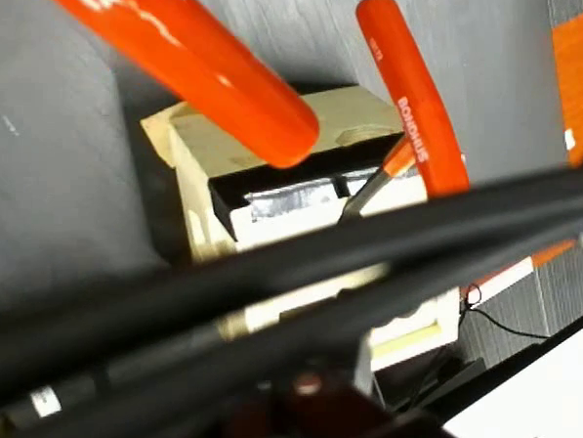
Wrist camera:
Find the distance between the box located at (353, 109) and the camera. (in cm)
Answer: I'd say 49 cm.
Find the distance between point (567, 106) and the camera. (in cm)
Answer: I'd say 163 cm.
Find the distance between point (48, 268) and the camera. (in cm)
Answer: I'd say 52 cm.
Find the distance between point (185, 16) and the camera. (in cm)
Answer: I'd say 16 cm.
